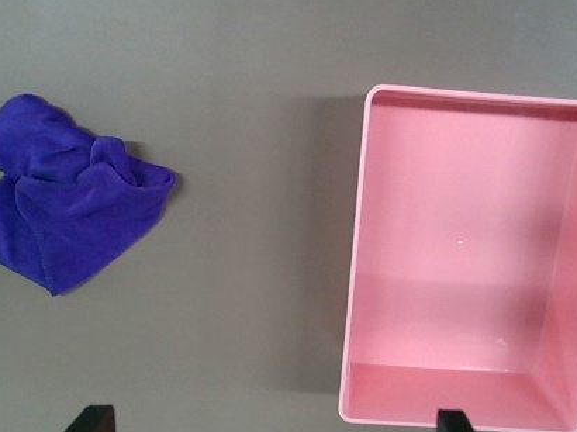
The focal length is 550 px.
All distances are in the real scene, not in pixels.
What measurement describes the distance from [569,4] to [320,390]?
19.00 inches

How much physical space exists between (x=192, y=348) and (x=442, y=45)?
0.42 metres

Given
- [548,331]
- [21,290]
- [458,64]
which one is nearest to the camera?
[458,64]

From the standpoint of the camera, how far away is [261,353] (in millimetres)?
619

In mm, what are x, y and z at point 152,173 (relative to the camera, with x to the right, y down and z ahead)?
(-139, -43, 567)

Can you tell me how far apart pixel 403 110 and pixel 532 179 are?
0.15 meters

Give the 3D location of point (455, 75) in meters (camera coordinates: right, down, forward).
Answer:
(0.166, -0.140, 0.533)

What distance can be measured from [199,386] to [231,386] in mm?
38

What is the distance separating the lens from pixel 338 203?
1.875 ft

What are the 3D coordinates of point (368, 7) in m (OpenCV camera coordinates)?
(0.077, -0.201, 0.524)

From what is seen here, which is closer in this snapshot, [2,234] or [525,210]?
[525,210]

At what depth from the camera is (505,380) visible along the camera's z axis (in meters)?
0.59

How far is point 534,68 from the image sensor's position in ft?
1.73

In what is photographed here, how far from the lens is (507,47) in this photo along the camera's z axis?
0.52 m

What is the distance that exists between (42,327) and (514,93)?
57.0 centimetres

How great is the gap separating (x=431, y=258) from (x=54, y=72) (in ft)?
1.42

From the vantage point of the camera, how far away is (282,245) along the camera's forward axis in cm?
58.7

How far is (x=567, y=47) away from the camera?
52.0 cm

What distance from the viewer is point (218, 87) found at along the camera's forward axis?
55.3 cm

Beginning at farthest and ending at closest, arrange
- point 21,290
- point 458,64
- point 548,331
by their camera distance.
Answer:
point 21,290
point 548,331
point 458,64

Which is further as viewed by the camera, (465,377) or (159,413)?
(159,413)

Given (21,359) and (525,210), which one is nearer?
(525,210)

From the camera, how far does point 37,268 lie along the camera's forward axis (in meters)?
0.61
